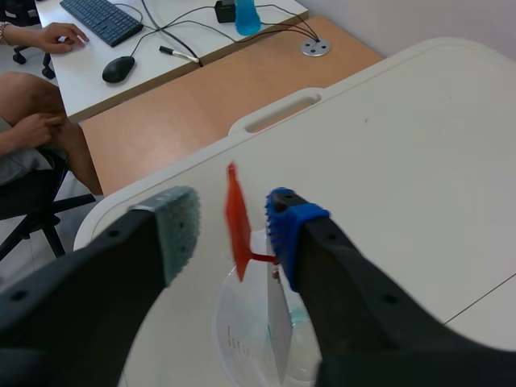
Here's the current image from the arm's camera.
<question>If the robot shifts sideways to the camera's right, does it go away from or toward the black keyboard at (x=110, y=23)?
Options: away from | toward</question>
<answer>away from</answer>
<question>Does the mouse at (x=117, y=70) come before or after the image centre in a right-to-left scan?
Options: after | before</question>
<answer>after</answer>
